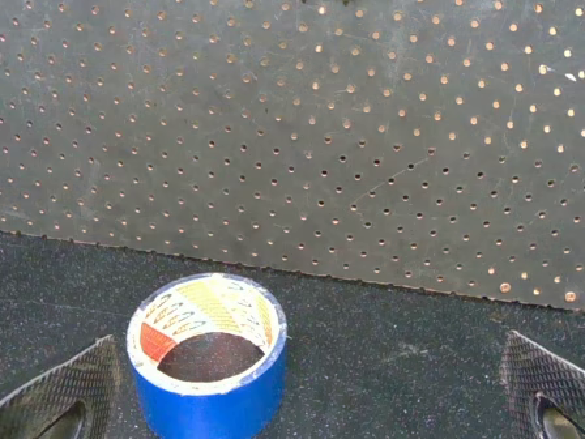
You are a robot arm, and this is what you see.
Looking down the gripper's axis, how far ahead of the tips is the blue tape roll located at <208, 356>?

13.3 centimetres.

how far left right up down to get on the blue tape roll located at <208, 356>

Shift 7.3 centimetres left and 15.2 centimetres down.

